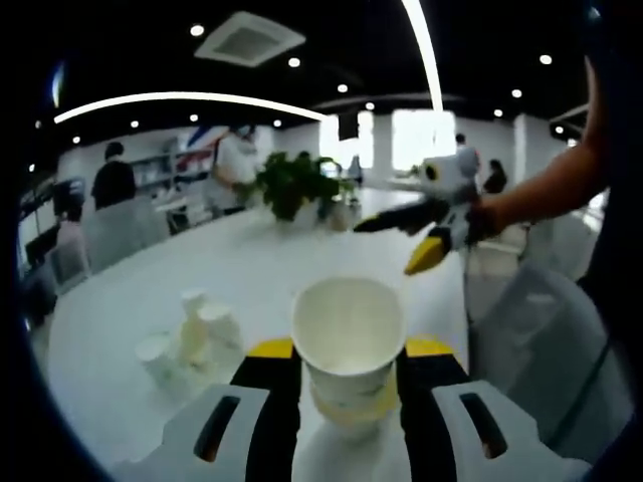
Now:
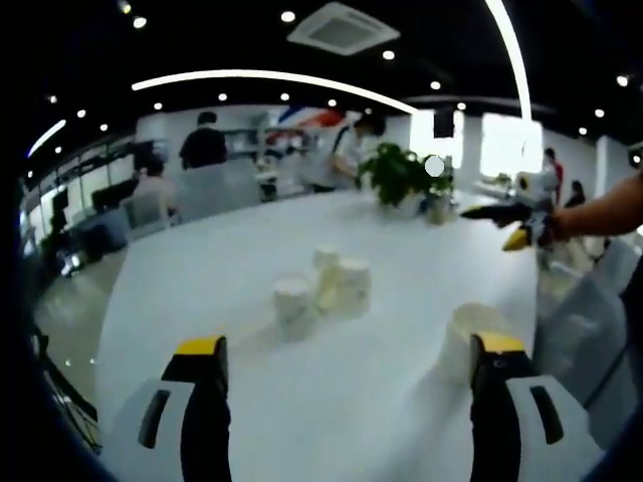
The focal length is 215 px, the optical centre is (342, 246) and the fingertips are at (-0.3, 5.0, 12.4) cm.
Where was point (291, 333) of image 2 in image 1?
[174, 393]
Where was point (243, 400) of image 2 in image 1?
out of view
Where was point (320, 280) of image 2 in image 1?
[182, 336]
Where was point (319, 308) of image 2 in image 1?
[194, 364]
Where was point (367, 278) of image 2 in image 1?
[230, 326]
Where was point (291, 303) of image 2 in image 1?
[156, 367]
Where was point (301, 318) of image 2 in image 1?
[173, 381]
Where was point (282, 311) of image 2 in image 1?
[155, 373]
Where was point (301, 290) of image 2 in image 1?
[160, 353]
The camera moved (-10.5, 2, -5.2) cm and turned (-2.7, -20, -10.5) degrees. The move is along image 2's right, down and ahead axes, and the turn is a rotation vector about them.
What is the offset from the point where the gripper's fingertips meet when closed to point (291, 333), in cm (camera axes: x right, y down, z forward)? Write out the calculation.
Match in image 1: (174, 393)
Lens distortion: too large to triangulate
Depth: about 28.6 cm
Right of the camera: about -7.3 cm
Down from the camera: about 12.6 cm
From the fingertips = (right, down, depth) - fingertips = (-7.3, 12.6, 28.6) - (-0.3, 5.0, 12.4) = (-7.0, 7.6, 16.2) cm
Between the fingers? no
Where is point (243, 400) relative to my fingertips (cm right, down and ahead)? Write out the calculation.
Match in image 1: out of view, so can't triangulate
Depth: about 18.7 cm
Right of the camera: about -11.9 cm
Down from the camera: about 18.4 cm
From the fingertips = (right, down, depth) - fingertips = (-11.9, 18.4, 18.7) - (-0.3, 5.0, 12.4) = (-11.6, 13.4, 6.3) cm
Between the fingers? no
